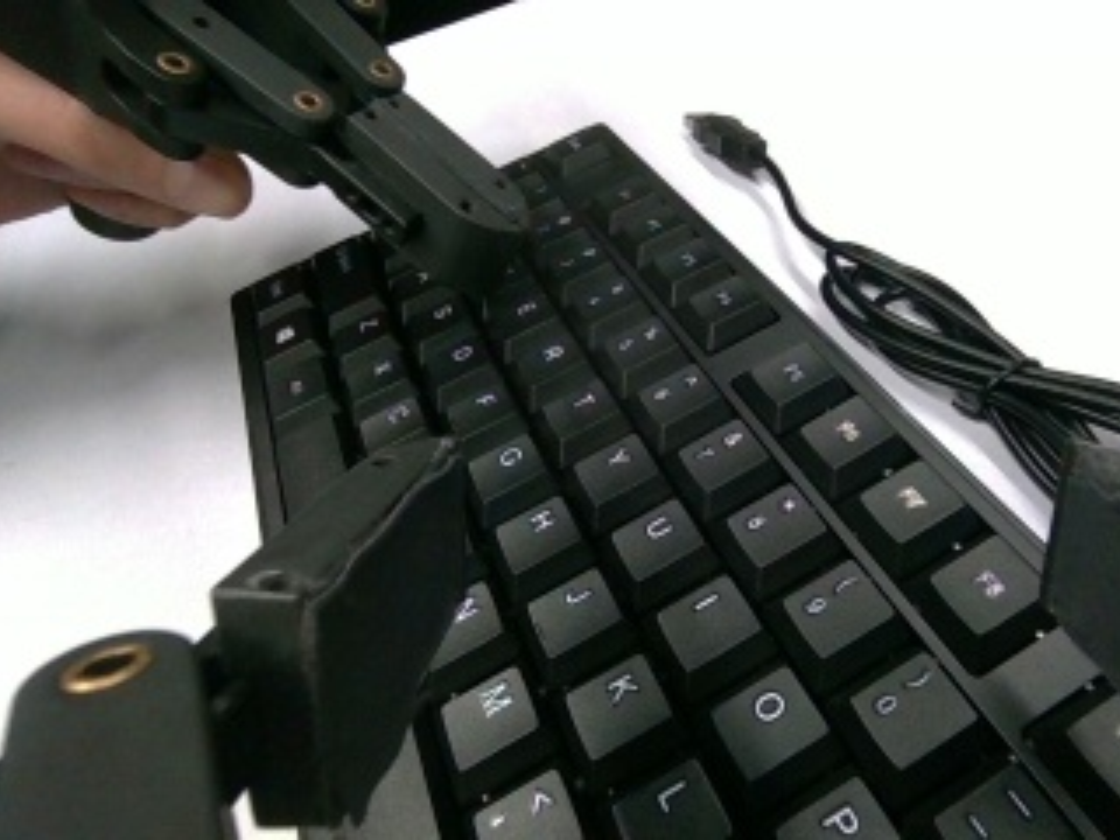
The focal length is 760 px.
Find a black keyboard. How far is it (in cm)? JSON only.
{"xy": [757, 656], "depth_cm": 12.3}
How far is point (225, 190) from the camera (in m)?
0.172
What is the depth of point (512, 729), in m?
0.122
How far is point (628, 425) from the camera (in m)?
0.162
